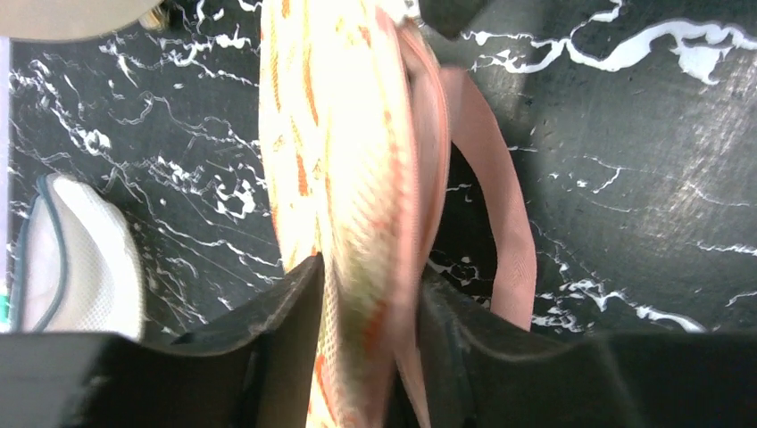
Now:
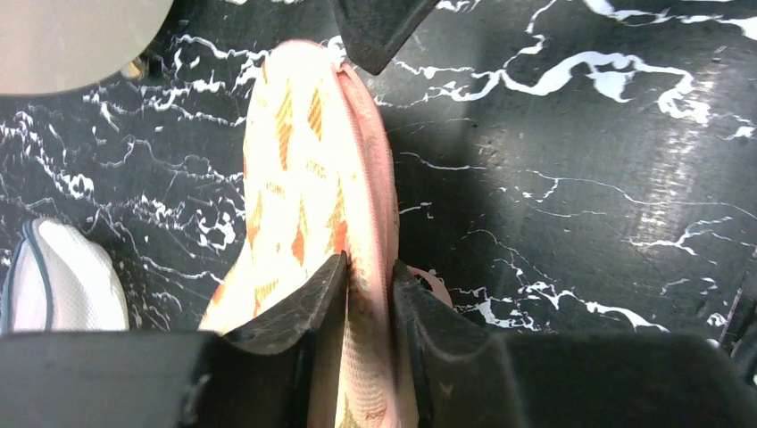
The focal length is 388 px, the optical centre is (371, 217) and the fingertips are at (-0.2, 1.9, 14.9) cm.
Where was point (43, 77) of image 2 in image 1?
[56, 22]
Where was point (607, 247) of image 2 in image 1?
[669, 249]
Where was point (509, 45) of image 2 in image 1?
[579, 10]
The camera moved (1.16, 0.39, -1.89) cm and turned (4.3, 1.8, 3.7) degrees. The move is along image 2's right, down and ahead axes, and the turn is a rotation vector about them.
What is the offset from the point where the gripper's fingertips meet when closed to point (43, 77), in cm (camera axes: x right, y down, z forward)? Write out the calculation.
Match in image 1: (56, 22)
Lens distortion: small
Without the rotation = (56, 22) rotated by (-4.3, -1.8, -3.7) degrees = (35, 73)
Parallax in x = 35 - 43 = -8 px, too small to triangulate
Estimated depth: about 25.6 cm
Right of the camera: about -22.1 cm
Down from the camera: about -9.5 cm
From the fingertips = (right, down, depth) - fingertips = (-22.1, -9.5, 25.6) - (-0.2, 1.9, 14.9) = (-21.9, -11.4, 10.7) cm
Between the fingers? no
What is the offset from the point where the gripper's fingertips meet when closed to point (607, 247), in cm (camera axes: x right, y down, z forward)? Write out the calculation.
Match in image 1: (669, 249)
Lens distortion: small
Without the rotation = (669, 249) rotated by (-4.3, -1.8, -3.7) degrees = (654, 259)
Parallax in x = 654 - 607 = 47 px
Pixels from centre = 654 - 371 = 283 px
Depth = (focal length * move right - pixels from centre * move ahead) / parallax = (388 * 1.16 - 283 * (-1.89)) / 47 = (450.08 - (-534.87)) / 47 = 984.95 / 47 = 21.0 cm
Right of the camera = (x - centre x) * depth / focal length = (607 - 371) * 21.0 / 388 = 12.8 cm
Down from the camera = (y - centre y) * depth / focal length = (247 - 217) * 21.0 / 388 = 1.6 cm
From the fingertips = (right, down, depth) - fingertips = (12.8, 1.6, 21.0) - (-0.2, 1.9, 14.9) = (13.0, -0.3, 6.1) cm
Between the fingers? no
